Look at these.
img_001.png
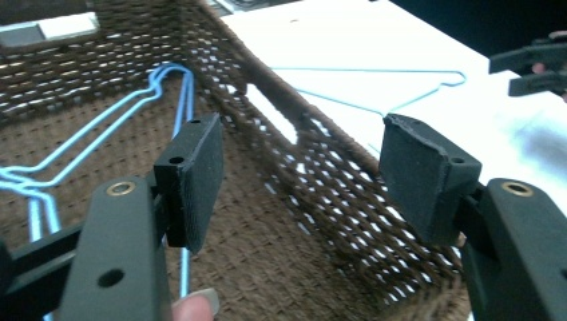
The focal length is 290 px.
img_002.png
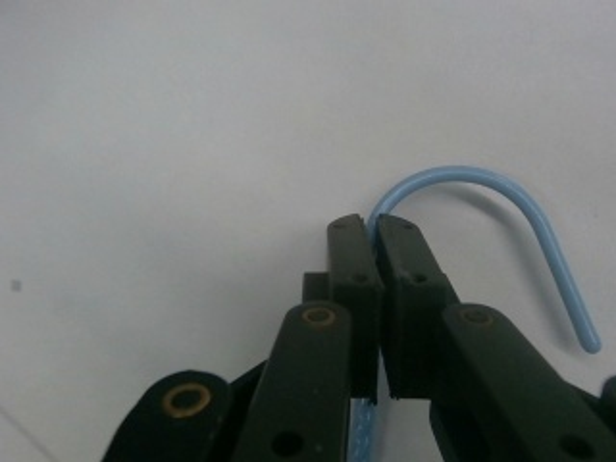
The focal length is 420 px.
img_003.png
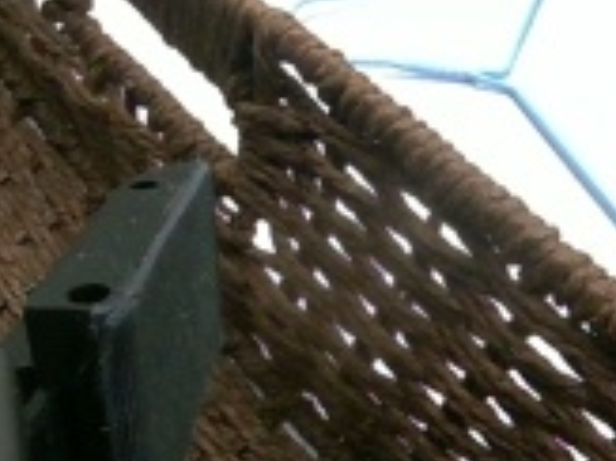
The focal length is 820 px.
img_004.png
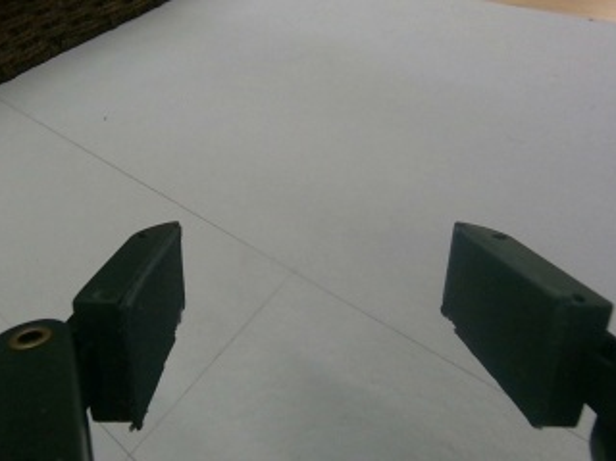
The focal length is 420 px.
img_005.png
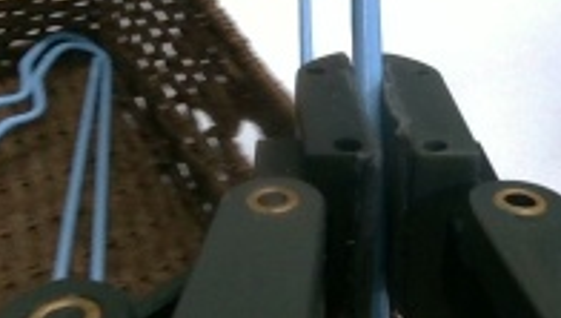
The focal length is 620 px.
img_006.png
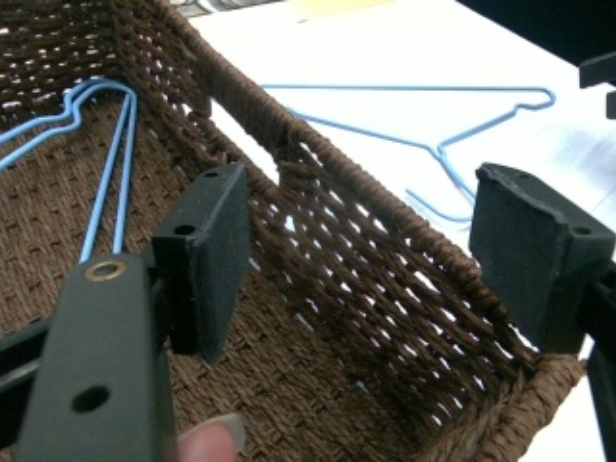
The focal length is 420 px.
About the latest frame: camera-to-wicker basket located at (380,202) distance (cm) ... 16.9
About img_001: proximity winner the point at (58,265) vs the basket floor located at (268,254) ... point at (58,265)
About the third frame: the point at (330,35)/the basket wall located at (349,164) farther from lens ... point at (330,35)
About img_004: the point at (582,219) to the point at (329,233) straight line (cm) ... 11.4
